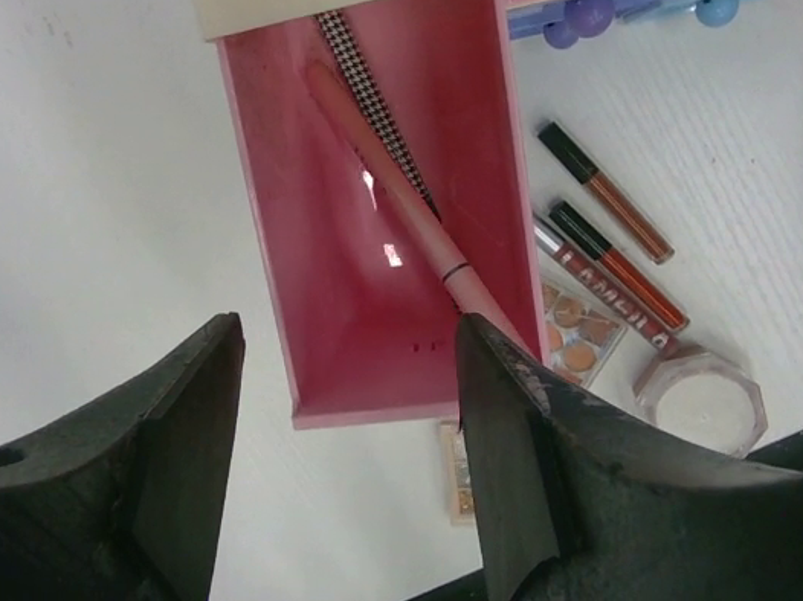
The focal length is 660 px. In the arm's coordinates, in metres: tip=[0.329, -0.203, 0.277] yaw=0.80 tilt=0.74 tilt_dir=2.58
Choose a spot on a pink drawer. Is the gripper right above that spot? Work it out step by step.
Pink drawer: pixel (367, 316)
Going straight down, the gripper lands at: (400, 245)
Error right in the picture ≈ -0.012 m
Error up in the picture ≈ -0.027 m
Picture right, in the arm's axes = (cos(yaw), sin(yaw)) = (cos(0.80), sin(0.80)) = (0.697, 0.717)
Picture up, in the arm's axes = (-sin(yaw), cos(yaw)) = (-0.717, 0.697)
Move = error right × picture right + error up × picture up = -0.012 × (0.697, 0.717) + (-0.027) × (-0.717, 0.697) = (0.011, -0.027) m
Goal = tip + move = (0.329, -0.203) + (0.011, -0.027) = (0.340, -0.230) m
Length of the move = √(0.011² + (-0.027)²) = 0.029 m
Lined up (within 0.02 m)? 0.029 ≥ 0.02, so no
